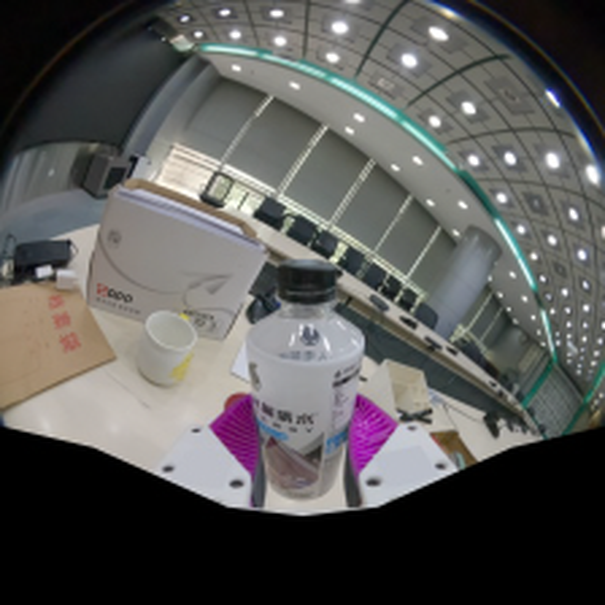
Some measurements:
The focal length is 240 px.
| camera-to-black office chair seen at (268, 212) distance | 432.7 centimetres. |
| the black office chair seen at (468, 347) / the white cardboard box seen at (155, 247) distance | 456.1 centimetres. |
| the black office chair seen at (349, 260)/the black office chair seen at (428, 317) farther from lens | The black office chair seen at (349, 260). |
